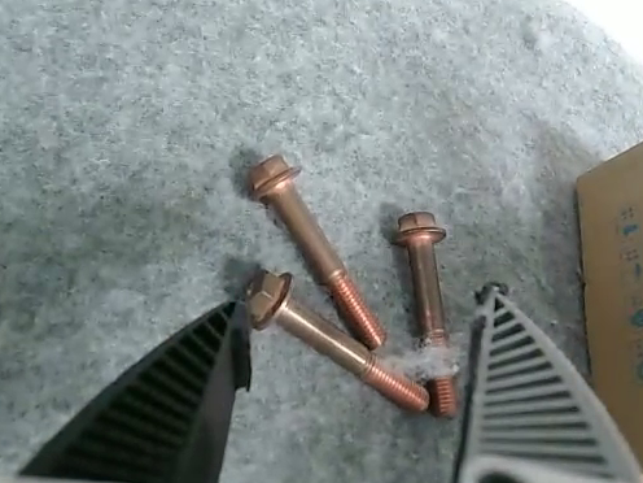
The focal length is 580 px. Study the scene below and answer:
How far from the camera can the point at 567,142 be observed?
0.361 m

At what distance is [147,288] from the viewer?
0.183 metres

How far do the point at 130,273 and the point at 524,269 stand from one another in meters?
0.189

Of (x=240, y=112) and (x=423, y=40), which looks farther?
(x=423, y=40)

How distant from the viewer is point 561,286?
0.971ft

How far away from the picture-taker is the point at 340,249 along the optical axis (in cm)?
23.2

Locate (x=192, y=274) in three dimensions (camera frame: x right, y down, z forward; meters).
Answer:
(-0.043, 0.011, 0.194)

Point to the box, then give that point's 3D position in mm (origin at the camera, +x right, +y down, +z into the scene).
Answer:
(635, 290), at (141, 22, 275)

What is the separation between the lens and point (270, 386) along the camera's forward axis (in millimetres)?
192

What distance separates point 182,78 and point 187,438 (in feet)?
0.556

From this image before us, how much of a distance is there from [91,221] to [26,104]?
0.152 ft

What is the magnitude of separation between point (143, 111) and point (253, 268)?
0.071m

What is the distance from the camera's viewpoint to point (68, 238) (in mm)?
177

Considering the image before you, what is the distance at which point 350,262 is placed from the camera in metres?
0.232

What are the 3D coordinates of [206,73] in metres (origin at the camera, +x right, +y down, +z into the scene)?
(-0.047, -0.069, 0.235)

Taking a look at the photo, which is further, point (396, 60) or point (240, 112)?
point (396, 60)

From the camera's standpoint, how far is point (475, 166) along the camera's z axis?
302 millimetres
